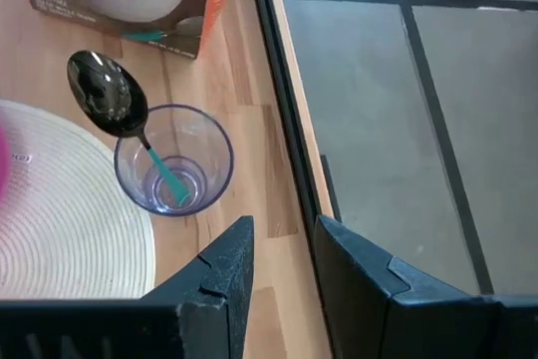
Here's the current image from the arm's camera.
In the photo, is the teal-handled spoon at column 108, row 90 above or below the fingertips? Above
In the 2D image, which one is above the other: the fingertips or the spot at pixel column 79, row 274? The fingertips
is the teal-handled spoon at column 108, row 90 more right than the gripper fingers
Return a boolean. False
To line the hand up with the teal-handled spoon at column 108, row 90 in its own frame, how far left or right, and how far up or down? 11.2 cm to the left, then 3.7 cm up
